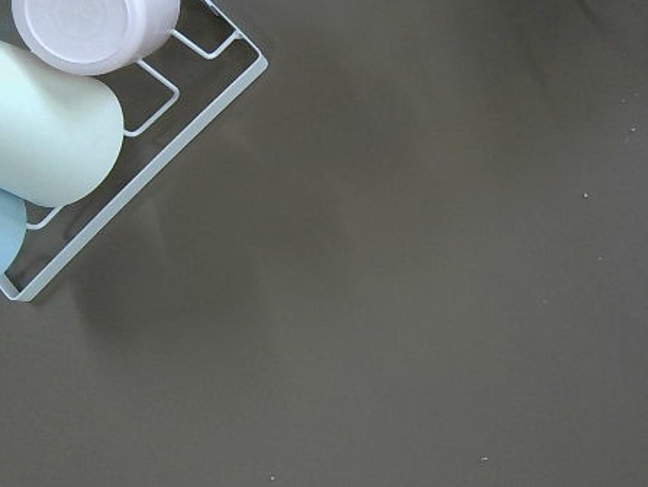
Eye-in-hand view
How far does point (445, 371) lie from the point of view of this shot? -> 392 millimetres
Compute the depth of point (618, 157) in camera coordinates. -> 387 millimetres
How far do you reckon point (12, 93) is from point (618, 157)? -> 324 millimetres
